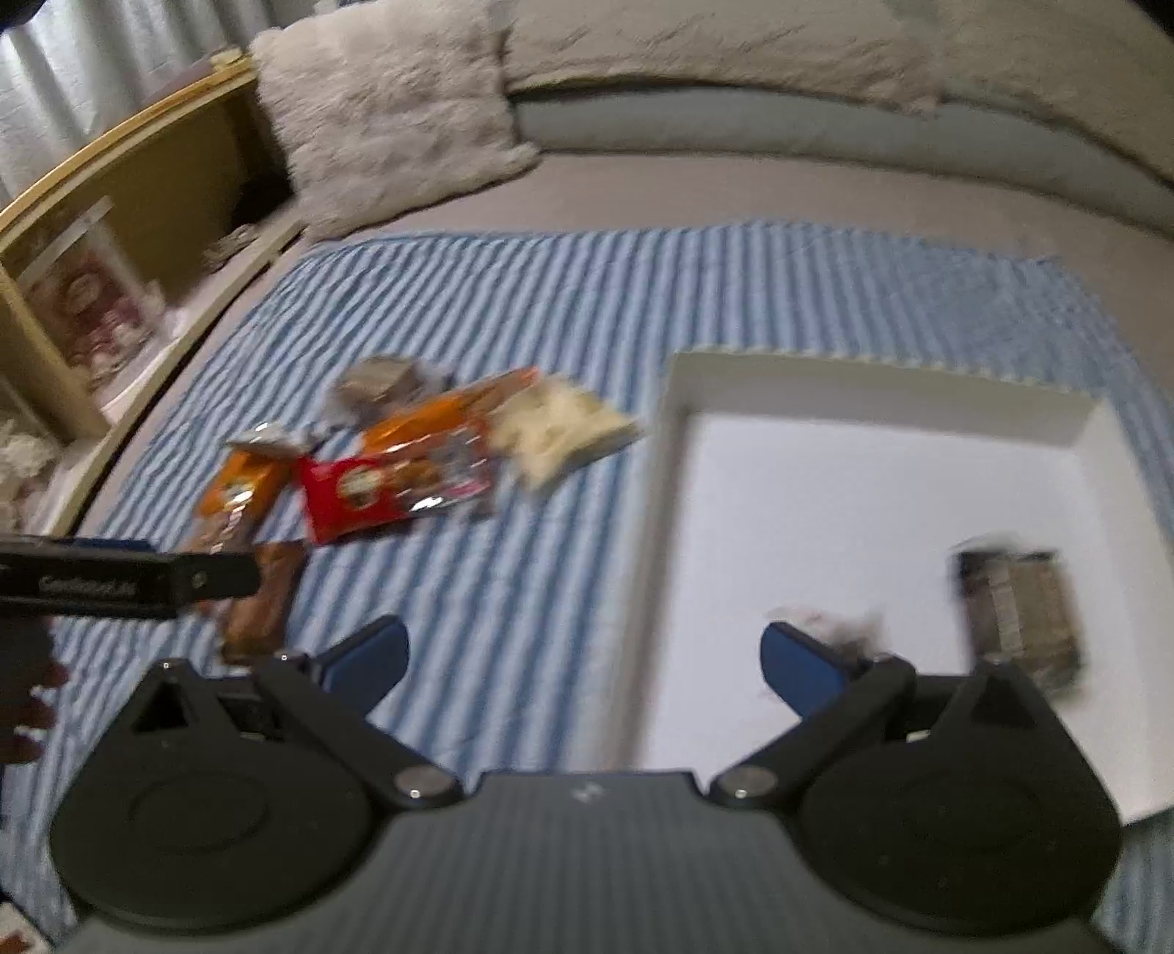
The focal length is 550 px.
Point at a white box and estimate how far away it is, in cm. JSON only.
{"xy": [829, 485], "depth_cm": 31.7}
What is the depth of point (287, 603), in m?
0.306
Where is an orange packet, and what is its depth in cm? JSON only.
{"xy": [450, 409], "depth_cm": 37.5}
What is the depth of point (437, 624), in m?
0.301
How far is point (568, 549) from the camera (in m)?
0.324
